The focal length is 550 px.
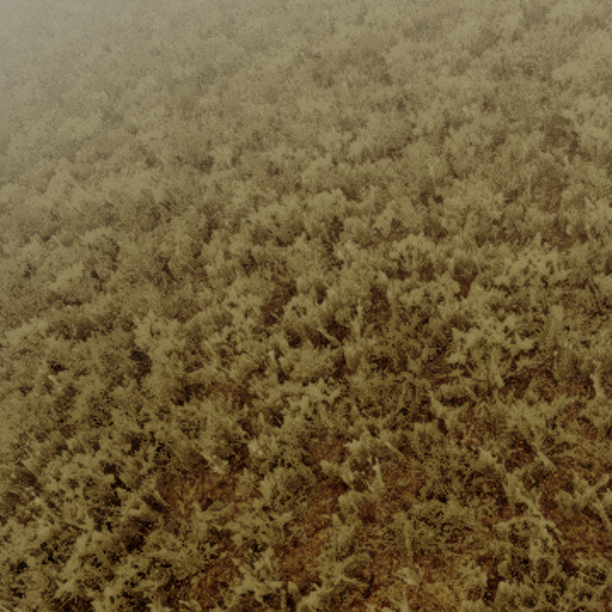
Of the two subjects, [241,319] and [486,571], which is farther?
[241,319]

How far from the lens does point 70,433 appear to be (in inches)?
237

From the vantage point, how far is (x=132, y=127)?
1055cm

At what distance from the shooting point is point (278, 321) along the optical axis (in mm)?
6148

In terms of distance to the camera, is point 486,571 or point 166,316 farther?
point 166,316

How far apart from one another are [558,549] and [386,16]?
8.29 metres

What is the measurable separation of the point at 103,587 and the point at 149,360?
259 centimetres

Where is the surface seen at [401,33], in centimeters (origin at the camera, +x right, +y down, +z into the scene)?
(152, -444, 882)

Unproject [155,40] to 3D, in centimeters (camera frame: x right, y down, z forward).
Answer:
(-358, -630, 1250)

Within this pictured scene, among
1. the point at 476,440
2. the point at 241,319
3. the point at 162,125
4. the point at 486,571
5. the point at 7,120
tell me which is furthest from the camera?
the point at 7,120

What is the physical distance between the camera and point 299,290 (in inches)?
236

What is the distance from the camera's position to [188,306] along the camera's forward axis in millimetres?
6787

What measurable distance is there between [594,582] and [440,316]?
7.79 ft

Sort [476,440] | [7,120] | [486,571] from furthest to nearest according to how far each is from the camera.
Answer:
[7,120] → [476,440] → [486,571]

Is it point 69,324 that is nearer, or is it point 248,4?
point 69,324

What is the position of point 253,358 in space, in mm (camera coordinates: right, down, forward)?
(-571, 542, 5691)

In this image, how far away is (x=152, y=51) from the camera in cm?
1290

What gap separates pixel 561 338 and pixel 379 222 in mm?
2403

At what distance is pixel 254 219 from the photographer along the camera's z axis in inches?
259

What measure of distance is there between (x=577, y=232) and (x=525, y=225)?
483 millimetres

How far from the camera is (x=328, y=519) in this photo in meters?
4.57

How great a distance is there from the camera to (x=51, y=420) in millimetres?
6233

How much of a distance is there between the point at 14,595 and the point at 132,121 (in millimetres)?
8401
